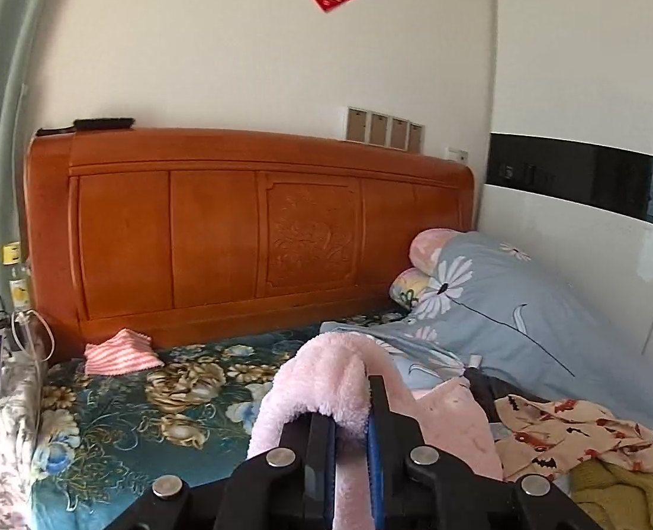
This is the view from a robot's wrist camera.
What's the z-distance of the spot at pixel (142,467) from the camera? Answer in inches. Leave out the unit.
22.1
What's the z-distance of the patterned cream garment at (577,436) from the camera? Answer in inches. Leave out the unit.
17.6
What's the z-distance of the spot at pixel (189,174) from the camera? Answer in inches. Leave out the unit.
37.6
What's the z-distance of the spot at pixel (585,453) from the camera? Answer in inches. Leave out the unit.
16.1
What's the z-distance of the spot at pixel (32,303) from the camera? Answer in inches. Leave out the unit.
31.0
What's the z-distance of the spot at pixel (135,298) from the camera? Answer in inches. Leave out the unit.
36.6
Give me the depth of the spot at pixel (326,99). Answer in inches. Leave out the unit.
50.0
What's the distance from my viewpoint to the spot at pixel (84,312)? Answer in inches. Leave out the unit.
33.6
